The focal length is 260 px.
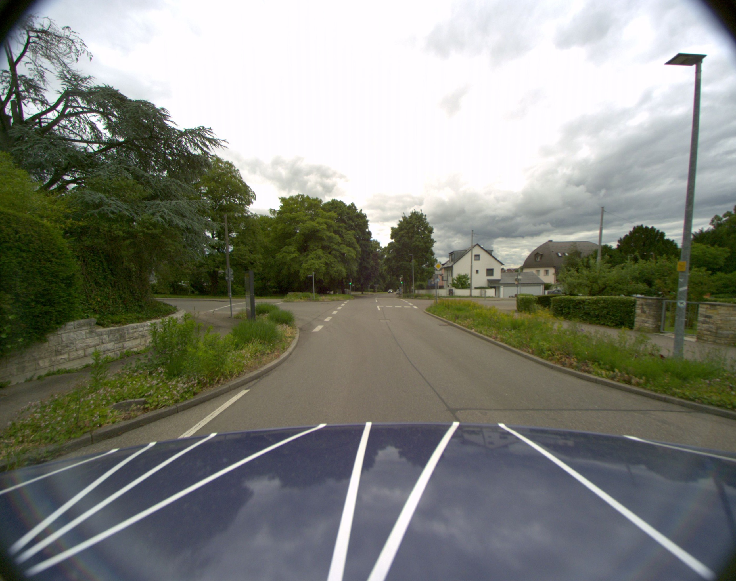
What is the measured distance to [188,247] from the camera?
400 inches

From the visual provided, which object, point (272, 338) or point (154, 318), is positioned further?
point (154, 318)

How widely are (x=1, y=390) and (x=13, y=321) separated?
115cm

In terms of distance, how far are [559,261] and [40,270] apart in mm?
61326

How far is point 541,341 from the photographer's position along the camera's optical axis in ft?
22.7

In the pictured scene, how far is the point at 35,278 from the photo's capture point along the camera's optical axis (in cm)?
430

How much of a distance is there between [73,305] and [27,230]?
1412mm

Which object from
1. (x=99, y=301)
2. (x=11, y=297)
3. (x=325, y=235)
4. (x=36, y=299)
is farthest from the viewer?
(x=325, y=235)

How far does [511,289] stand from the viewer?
42991mm

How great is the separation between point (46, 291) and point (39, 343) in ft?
2.96

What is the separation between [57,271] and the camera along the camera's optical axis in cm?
480

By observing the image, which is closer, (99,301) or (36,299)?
(36,299)

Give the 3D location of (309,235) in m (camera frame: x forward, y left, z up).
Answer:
(38.78, 8.95, 8.76)

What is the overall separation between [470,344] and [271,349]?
6005 millimetres

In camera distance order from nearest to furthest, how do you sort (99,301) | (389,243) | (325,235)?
(99,301) < (325,235) < (389,243)

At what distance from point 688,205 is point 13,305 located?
1219 cm

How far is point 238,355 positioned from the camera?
5349 millimetres

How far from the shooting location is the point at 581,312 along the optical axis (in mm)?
11867

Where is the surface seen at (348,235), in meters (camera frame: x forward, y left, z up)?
(40.46, 3.30, 9.04)

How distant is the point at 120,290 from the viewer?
26.0 ft

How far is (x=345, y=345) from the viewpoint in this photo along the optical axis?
8051 millimetres

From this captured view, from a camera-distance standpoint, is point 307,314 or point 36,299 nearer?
point 36,299

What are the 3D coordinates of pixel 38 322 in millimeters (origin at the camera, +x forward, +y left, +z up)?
(4356, 5584, -494)
